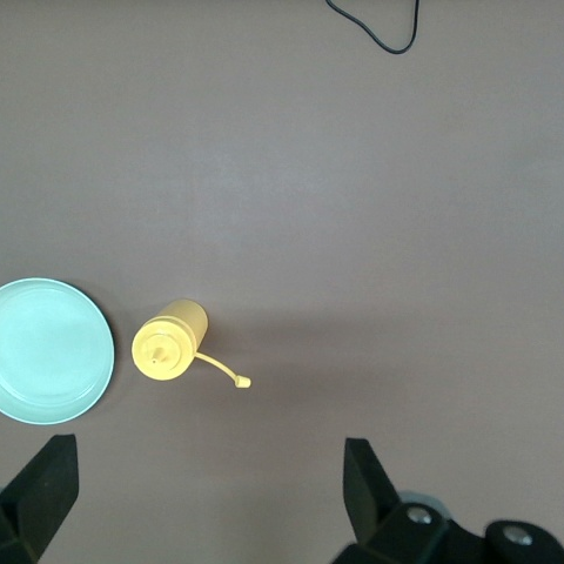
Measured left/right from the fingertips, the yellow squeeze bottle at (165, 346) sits 7 cm left.
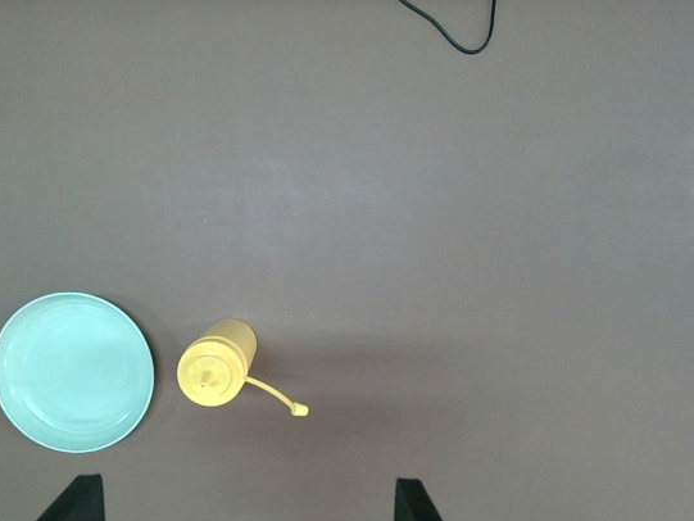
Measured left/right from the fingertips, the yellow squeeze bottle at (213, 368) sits 5 cm left.
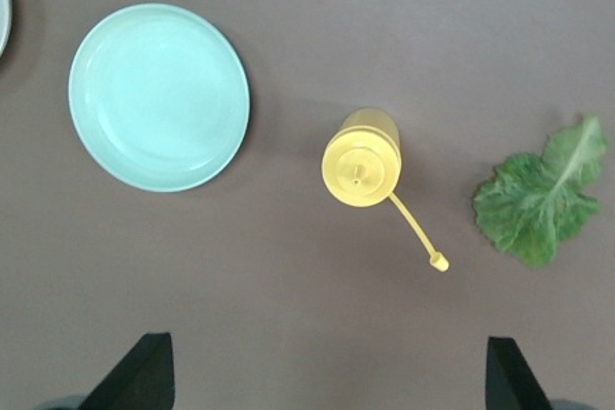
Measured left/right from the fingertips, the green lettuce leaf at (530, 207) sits 18 cm right.
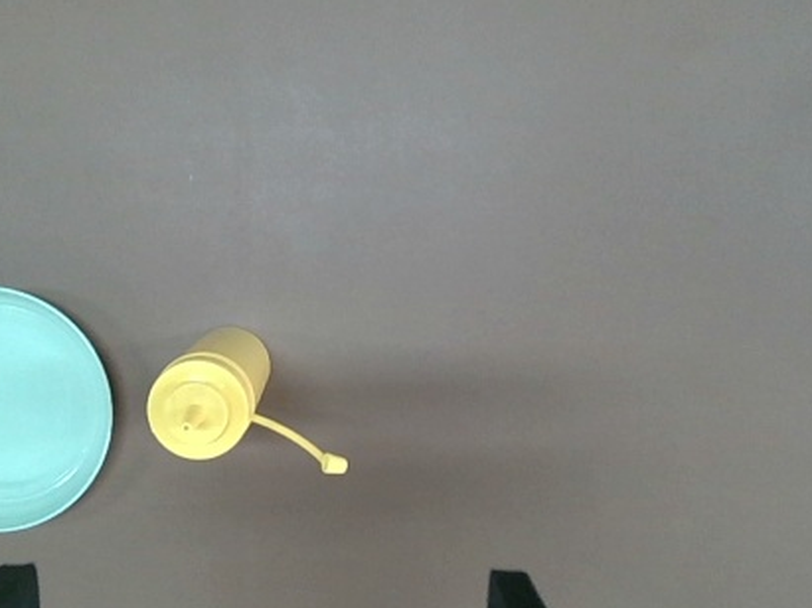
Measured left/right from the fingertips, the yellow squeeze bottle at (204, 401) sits 5 cm left.
